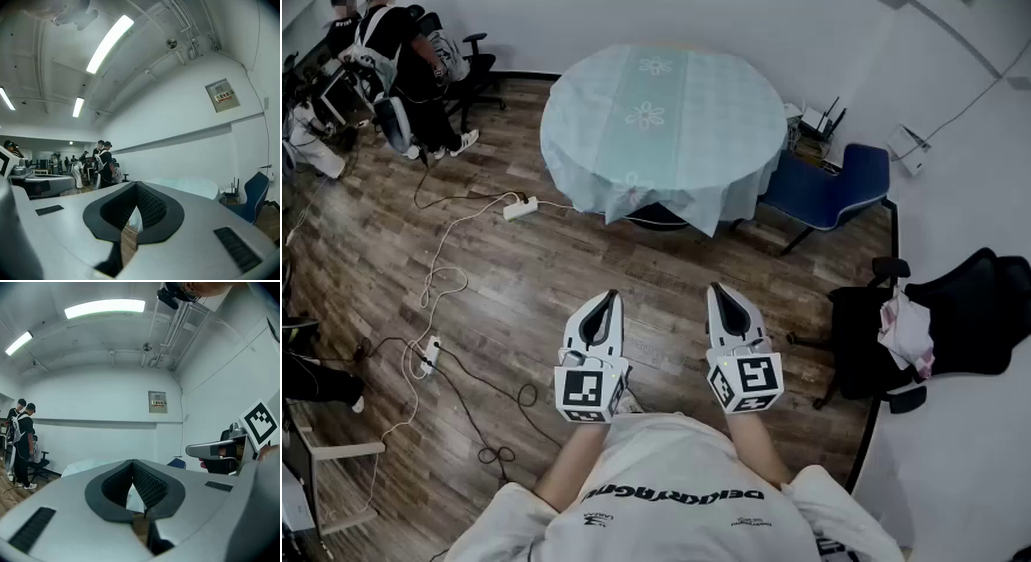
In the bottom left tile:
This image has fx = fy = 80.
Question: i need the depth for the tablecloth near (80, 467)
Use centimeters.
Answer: 76.1 cm.

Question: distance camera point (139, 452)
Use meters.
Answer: 1.788 m.

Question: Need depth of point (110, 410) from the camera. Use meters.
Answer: 1.662 m.

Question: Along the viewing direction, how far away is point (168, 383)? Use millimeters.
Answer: 2073 mm.

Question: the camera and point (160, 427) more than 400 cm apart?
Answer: No.

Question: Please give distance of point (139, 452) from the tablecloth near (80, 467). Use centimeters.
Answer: 124.5 cm.

